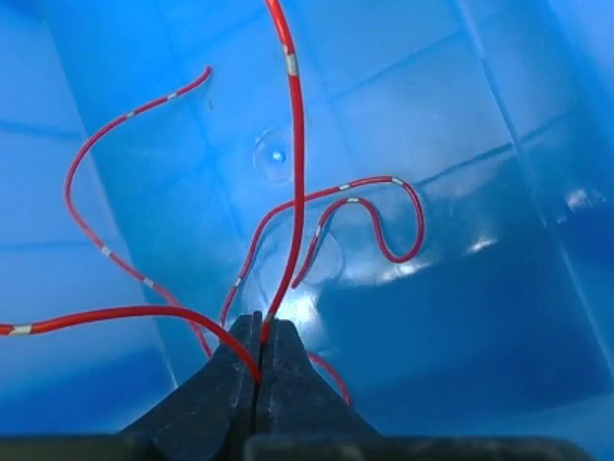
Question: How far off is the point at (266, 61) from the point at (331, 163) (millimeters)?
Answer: 39 millimeters.

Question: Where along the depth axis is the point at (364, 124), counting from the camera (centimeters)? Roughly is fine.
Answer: 16 centimeters.

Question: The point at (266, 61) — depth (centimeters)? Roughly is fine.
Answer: 18 centimeters.

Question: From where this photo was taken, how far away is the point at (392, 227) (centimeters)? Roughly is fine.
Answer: 16 centimeters.

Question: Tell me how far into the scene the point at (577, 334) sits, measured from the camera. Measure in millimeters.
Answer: 149 millimeters.

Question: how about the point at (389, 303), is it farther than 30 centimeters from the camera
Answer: No.

